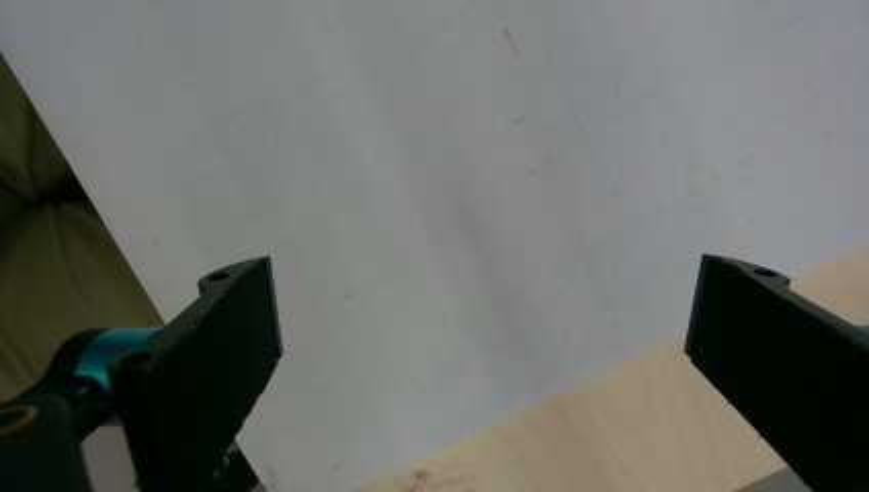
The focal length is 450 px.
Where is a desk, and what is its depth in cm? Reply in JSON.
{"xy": [492, 154], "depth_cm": 23.1}
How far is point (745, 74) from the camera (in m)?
0.22
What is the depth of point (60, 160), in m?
0.41
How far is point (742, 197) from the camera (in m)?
0.23
